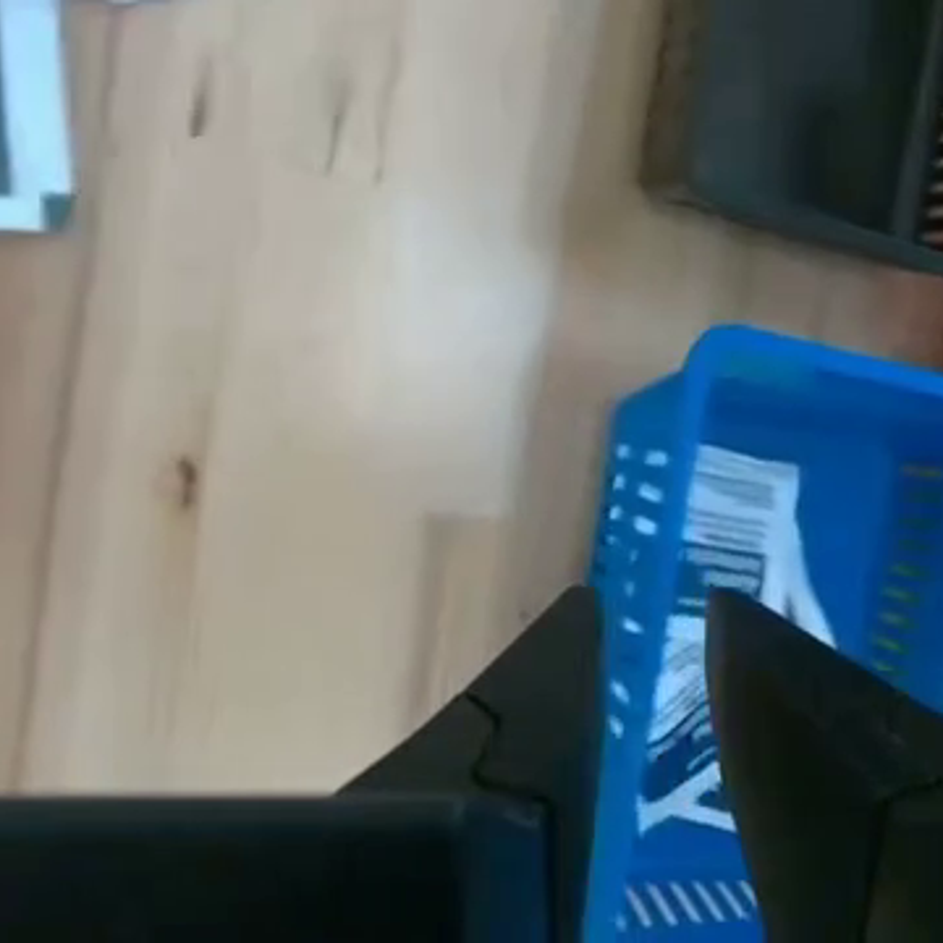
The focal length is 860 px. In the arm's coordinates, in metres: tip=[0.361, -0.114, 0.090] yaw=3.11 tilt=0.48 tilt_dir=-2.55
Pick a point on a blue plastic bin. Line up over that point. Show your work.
Blue plastic bin: pixel (863, 603)
Where the gripper would land: (452, 517)
Error right in the picture ~ 0.119 m
Error up in the picture ~ -0.030 m
Picture right, in the arm's axes = (cos(yaw), sin(yaw)) = (cos(3.11), sin(3.11)) = (-1.000, 0.032)
Picture up, in the arm's axes = (-sin(yaw), cos(yaw)) = (-0.032, -1.000)
Move = error right * picture right + error up * picture up = 0.119 * (-1.000, 0.032) + (-0.030) * (-0.032, -1.000) = (-0.118, 0.034) m
New position = tip + move = (0.361, -0.114) + (-0.118, 0.034) = (0.243, -0.080) m
Length of the move = sqrt((-0.118)**2 + 0.034**2) = 0.123 m
Lined up before moving (within 0.02 m)? 0.123 >= 0.02, so no
